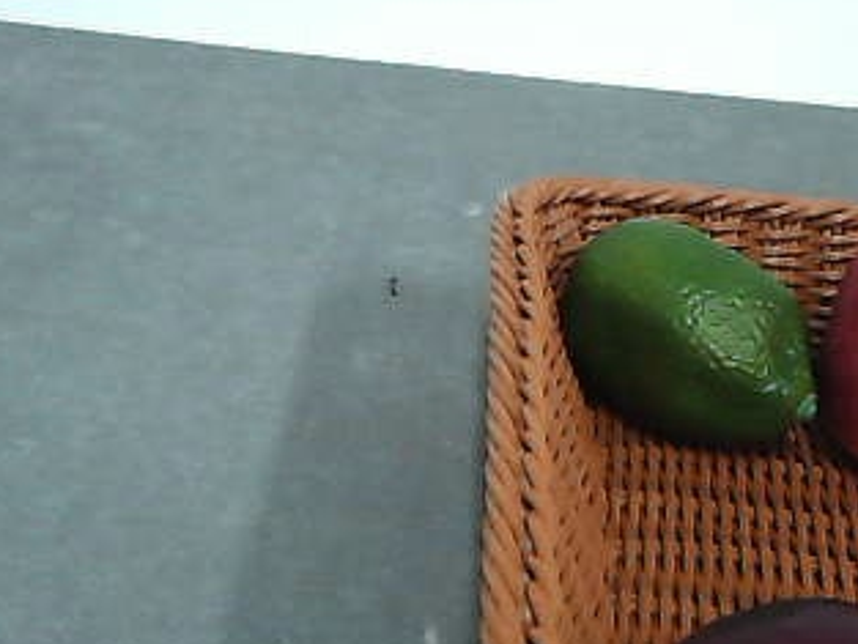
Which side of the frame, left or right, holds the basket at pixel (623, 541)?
Right
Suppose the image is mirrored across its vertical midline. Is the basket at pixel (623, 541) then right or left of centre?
Left
